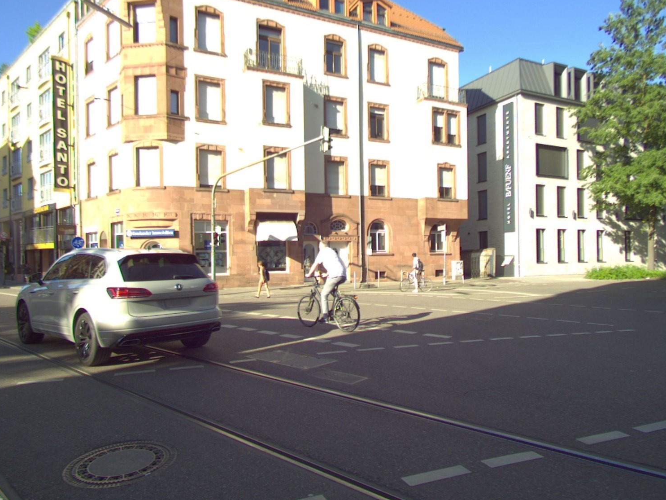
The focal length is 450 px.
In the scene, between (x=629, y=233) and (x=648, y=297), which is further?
(x=629, y=233)

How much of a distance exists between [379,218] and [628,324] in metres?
17.9

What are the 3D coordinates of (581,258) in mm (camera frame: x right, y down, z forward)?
(20329, 682, 36934)

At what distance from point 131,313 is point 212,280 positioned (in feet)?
3.39

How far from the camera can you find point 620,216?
38.6 metres

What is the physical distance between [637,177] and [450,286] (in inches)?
659

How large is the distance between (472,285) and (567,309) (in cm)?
1391

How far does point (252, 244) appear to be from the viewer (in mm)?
24406

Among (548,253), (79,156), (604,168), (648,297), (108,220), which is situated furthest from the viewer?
(604,168)

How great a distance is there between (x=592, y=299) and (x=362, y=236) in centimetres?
1297

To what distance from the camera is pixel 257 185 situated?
2381 cm

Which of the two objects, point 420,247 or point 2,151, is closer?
point 420,247

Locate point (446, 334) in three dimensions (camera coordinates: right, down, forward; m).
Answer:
(2.36, 1.69, 9.28)

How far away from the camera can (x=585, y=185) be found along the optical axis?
36583 mm

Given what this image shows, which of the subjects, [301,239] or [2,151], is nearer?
[301,239]

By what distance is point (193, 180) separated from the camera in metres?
23.1

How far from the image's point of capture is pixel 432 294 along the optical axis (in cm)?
2197

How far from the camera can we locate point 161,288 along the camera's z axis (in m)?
5.34

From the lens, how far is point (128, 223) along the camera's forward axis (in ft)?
75.3

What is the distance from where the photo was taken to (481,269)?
108ft

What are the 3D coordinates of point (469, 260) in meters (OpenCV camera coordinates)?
(10.34, 0.81, 34.17)

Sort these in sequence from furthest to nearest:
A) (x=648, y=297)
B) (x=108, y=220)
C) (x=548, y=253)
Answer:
(x=548, y=253) > (x=108, y=220) > (x=648, y=297)

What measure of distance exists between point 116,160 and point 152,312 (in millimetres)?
22081
